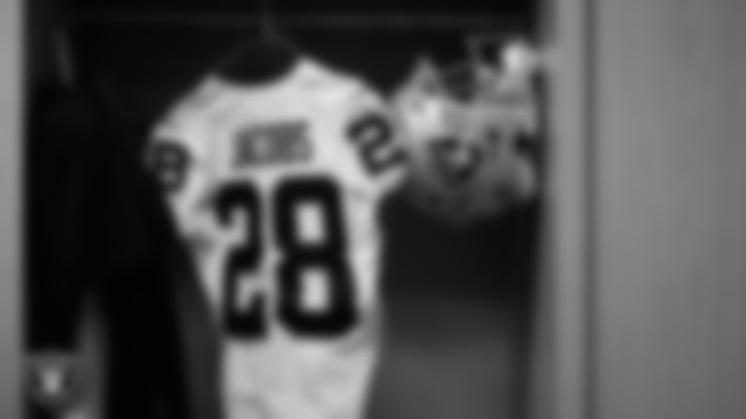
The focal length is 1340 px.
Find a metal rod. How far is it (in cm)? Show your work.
Position in the image: (301, 19)
Edges: (69, 19), (517, 23)
Size in pixels = √((517 - 69)² + (23 - 19)²) = 448 px
True size ≈ 86.3 cm
Distance from the camera = focal length · true size / size in pixels = 1340 · 86.3 / 448 = 258.1 cm
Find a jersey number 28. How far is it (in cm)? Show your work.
Position in the image: (289, 259)
Edges: (278, 184), (299, 334)
Size in pixels = √((299 - 278)² + (334 - 184)²) = 151 px
True size ≈ 25.3 cm
Distance from the camera = focal length · true size / size in pixels = 1340 · 25.3 / 151 = 224.5 cm
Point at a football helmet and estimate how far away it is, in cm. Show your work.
Position in the image: (469, 137)
Edges: (461, 223), (475, 59)
Size in pixels = √((475 - 461)² + (223 - 59)²) = 165 px
True size ≈ 28.6 cm
Distance from the camera = focal length · true size / size in pixels = 1340 · 28.6 / 165 = 232.3 cm
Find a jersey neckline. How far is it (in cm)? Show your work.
Position in the image: (267, 85)
Edges: (207, 85), (316, 70)
Size in pixels = √((316 - 207)² + (85 - 70)²) = 110 px
True size ≈ 18.7 cm
Distance from the camera = focal length · true size / size in pixels = 1340 · 18.7 / 110 = 227.8 cm
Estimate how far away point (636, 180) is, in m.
2.190
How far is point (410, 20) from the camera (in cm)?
258.3
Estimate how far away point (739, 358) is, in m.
2.099
